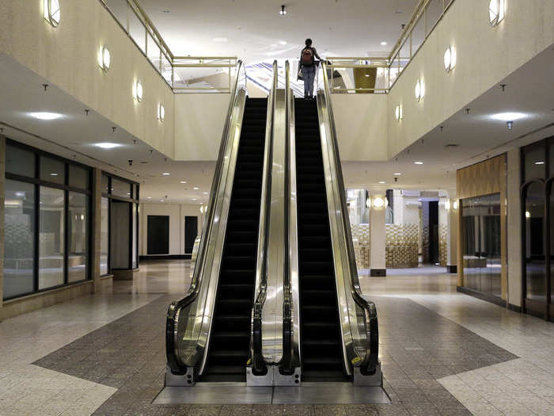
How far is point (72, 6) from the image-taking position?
7.82m

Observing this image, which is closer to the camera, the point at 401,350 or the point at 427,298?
the point at 401,350

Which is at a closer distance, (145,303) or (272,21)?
(145,303)

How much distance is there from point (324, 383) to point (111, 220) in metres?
13.3

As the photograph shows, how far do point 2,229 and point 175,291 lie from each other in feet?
19.1

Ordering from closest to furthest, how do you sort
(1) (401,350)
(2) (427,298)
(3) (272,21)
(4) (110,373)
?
1. (4) (110,373)
2. (1) (401,350)
3. (2) (427,298)
4. (3) (272,21)

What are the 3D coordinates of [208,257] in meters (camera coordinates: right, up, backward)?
(-0.90, -0.66, -7.32)

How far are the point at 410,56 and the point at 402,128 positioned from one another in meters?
1.61

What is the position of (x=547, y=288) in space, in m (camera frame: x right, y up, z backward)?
(5.09, -1.52, -10.45)

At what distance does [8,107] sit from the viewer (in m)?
8.16

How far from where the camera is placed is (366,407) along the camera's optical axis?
5223 mm

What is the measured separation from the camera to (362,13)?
1599 centimetres

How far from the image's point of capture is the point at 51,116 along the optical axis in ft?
29.4

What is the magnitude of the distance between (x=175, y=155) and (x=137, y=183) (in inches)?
255

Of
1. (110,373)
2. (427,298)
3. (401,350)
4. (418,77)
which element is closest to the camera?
(110,373)

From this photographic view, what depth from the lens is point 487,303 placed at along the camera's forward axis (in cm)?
1304

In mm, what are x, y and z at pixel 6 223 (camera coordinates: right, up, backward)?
(-5121, -285, -10516)

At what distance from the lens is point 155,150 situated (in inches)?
511

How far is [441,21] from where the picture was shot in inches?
380

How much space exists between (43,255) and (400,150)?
842cm

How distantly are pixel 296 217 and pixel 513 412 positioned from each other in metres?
3.65

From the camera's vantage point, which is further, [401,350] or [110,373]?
[401,350]

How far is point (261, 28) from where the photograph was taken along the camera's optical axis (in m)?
17.0
